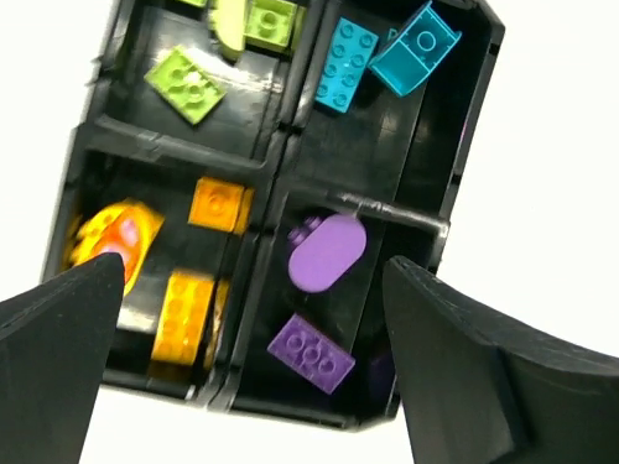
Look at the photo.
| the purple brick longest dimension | 64 millimeters |
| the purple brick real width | 36 millimeters |
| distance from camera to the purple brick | 368 millimeters |
